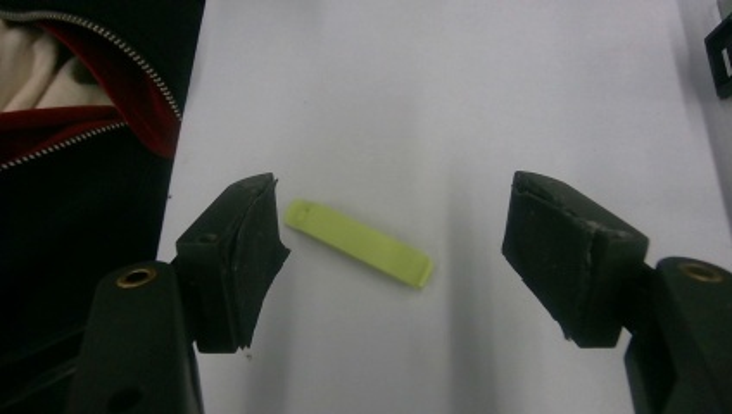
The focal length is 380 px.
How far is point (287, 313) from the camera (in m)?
0.156
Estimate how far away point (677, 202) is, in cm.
13.9
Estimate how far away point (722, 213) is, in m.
0.135
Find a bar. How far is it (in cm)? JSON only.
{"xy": [359, 242], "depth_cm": 14.6}
